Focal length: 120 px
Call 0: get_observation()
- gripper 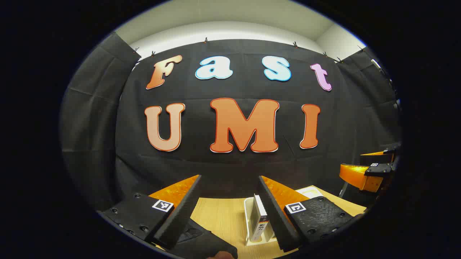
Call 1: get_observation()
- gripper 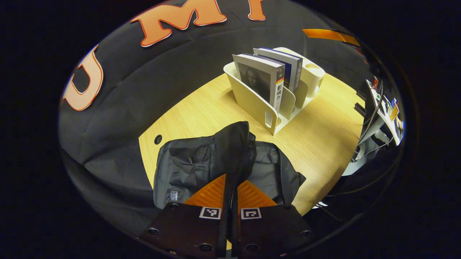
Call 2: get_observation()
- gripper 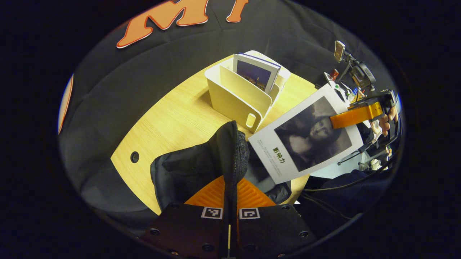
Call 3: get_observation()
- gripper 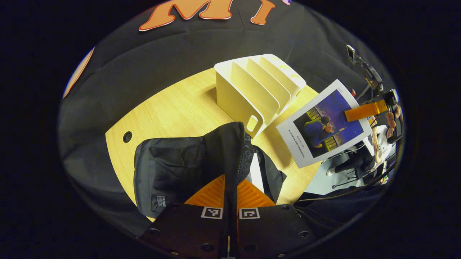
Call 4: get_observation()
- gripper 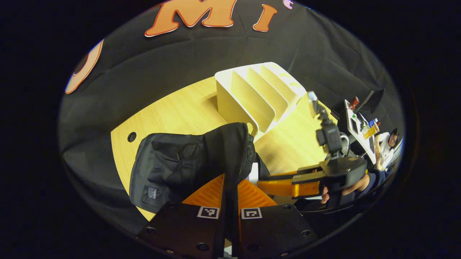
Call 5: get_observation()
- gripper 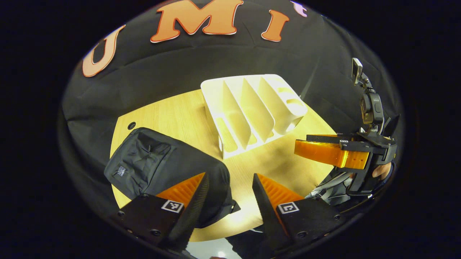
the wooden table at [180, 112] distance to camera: 0.50 meters.
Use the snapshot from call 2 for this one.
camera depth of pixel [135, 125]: 0.43 meters.
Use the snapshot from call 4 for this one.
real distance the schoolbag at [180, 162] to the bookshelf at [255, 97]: 0.32 meters.
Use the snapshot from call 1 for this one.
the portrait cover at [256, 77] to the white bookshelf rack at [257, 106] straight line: 0.09 meters.
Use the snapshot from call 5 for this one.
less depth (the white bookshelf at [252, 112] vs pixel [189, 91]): The white bookshelf at [252, 112].
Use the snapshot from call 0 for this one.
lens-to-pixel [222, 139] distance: 0.59 meters.
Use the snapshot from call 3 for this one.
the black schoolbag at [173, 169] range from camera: 0.26 meters.
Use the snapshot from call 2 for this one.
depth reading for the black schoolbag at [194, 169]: 0.30 meters.
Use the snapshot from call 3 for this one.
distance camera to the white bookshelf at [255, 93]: 0.35 meters.
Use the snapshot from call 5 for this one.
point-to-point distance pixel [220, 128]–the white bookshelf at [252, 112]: 0.14 meters.
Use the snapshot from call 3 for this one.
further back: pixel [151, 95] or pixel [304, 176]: Pixel [151, 95].
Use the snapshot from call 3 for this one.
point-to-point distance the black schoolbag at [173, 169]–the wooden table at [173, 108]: 0.29 meters.
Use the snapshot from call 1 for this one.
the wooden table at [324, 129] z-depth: 0.31 meters.
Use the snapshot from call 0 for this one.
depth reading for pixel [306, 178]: 0.60 meters.
